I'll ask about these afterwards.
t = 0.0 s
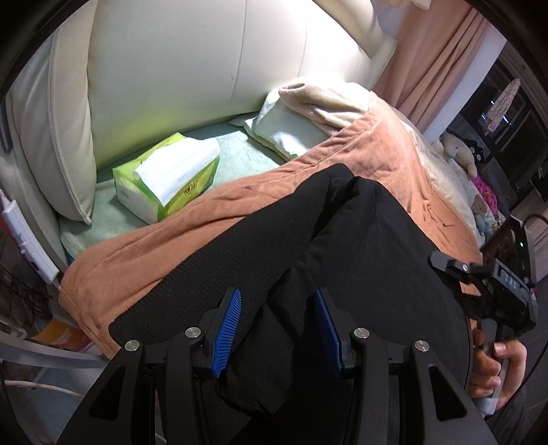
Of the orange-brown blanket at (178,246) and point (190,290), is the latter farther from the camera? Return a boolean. false
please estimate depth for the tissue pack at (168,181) 208 millimetres
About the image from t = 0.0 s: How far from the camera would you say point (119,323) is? 94 millimetres
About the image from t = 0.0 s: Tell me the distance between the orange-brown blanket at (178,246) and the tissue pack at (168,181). 75 millimetres
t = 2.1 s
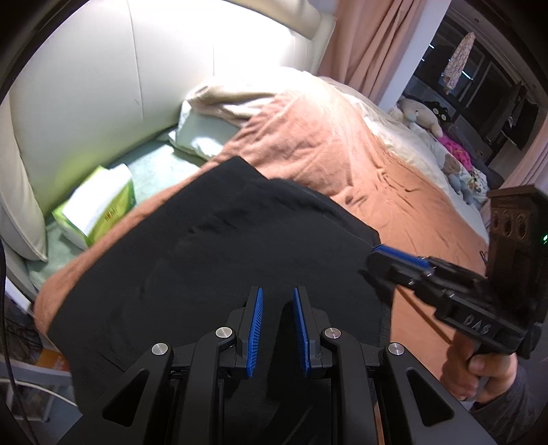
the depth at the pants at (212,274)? 155 millimetres
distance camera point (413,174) 744 millimetres
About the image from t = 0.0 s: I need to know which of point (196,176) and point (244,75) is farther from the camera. point (244,75)
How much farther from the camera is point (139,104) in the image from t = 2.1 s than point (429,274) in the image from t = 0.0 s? 122 millimetres
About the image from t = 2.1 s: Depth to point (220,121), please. 368 millimetres
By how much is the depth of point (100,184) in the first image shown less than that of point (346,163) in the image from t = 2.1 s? 202 millimetres
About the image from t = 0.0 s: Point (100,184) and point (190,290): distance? 261 millimetres
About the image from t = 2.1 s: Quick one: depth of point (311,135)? 372 millimetres
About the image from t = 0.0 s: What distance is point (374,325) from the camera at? 117 millimetres
